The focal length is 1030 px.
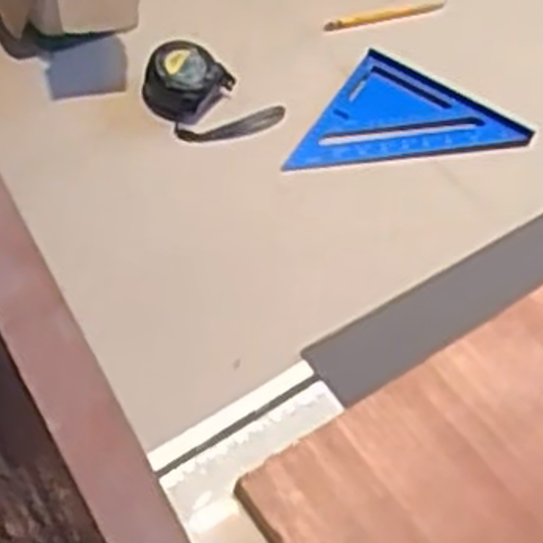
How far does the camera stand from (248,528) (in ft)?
2.583

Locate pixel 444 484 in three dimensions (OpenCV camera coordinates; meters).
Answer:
(0.127, 0.157, 0.819)

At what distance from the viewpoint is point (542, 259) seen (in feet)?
3.110

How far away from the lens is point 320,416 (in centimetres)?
83.9

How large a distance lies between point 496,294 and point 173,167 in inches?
12.25

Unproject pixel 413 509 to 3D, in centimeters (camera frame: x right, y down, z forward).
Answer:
(10.2, 17.3, 80.6)

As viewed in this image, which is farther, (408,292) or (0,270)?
(408,292)

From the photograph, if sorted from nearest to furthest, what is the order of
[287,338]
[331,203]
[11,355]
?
[11,355] < [287,338] < [331,203]

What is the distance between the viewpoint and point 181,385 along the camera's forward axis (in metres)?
0.841

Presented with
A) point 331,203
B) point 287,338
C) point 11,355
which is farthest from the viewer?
point 331,203

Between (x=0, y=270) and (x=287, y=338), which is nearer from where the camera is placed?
(x=0, y=270)

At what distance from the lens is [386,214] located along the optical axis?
97.6cm

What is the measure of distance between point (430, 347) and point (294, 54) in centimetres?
36.2

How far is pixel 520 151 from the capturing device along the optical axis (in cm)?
101.7

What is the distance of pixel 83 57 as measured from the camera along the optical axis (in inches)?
39.57

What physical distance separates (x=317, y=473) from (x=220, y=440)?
0.077m

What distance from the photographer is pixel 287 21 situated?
3.541ft

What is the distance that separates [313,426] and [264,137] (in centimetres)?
30.5

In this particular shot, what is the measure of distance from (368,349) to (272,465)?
13.7 centimetres

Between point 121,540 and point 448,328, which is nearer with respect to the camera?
point 121,540

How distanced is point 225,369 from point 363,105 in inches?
12.52

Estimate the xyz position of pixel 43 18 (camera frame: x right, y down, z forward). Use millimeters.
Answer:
(-221, -246, 968)

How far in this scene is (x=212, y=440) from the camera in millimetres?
819
